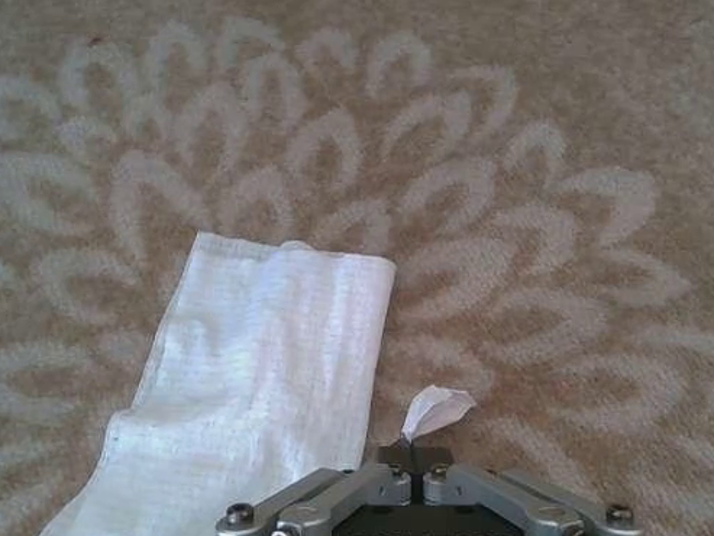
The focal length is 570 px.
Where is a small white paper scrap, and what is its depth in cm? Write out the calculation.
Location: (438, 407)
Endpoints: (426, 389), (442, 426)
Apparent size = sqrt((442 - 426)^2 + (426 - 389)^2) = 40 px
Real size ≈ 1.7 cm
Depth = focal length * real size / apparent size = 570 * 1.7 / 40 = 24.2 cm
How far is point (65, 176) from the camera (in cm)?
27.8
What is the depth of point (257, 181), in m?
0.284
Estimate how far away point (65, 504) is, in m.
0.219
